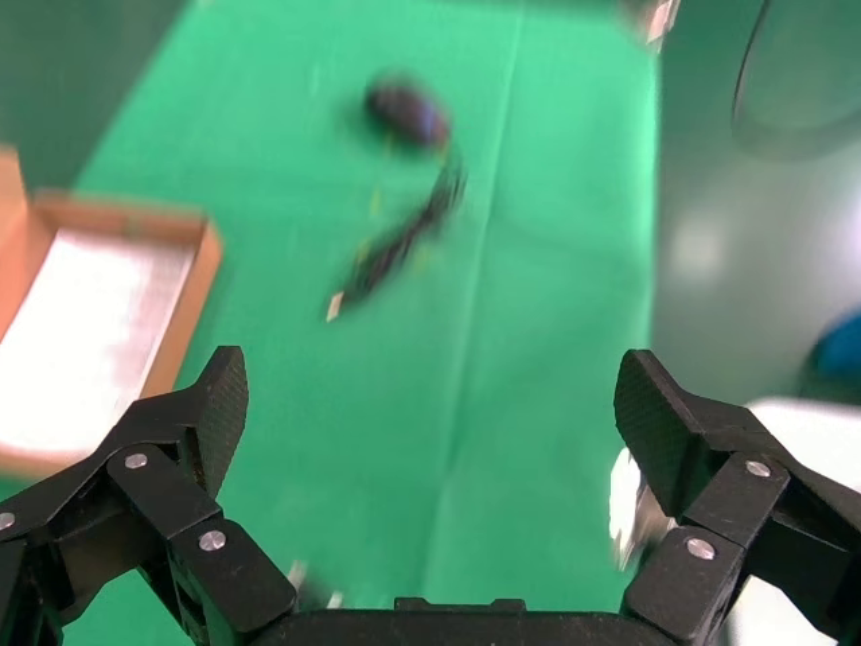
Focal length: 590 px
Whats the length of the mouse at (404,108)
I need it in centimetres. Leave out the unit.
9
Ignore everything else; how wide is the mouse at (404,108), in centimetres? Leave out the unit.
5
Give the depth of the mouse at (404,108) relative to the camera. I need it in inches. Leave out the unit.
22
